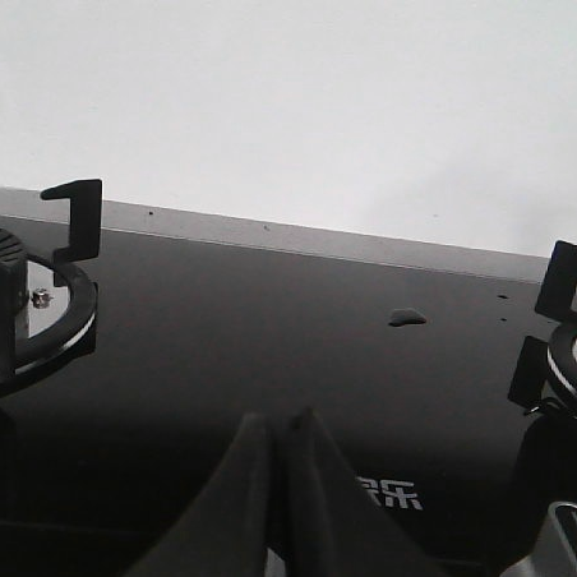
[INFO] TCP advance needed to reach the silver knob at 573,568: 0.029 metres
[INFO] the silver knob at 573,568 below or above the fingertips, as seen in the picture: Below
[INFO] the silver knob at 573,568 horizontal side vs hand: Right
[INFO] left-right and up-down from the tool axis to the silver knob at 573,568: Right 0.076 metres, down 0.055 metres
